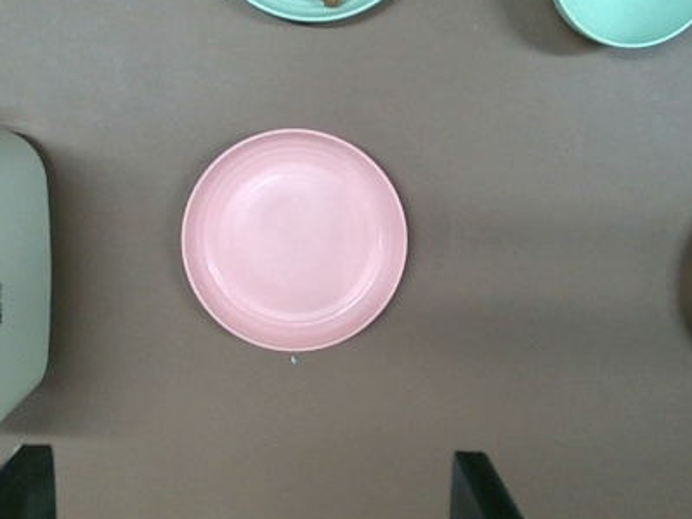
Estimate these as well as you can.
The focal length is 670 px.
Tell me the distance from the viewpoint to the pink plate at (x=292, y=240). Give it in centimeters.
61.2 centimetres
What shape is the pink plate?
Round
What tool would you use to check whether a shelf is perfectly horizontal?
A spirit level
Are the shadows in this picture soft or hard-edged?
The shadows are mostly soft, with blurry edges.
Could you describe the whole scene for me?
A pink plate lies on a plain grey-brown surface, seen from above. Parts of mint-green dishes show along the top edge, a pale green rounded object is cut off at the left, and a dark object just shows at the right. Two dark gripper fingers poke in at the bottom.
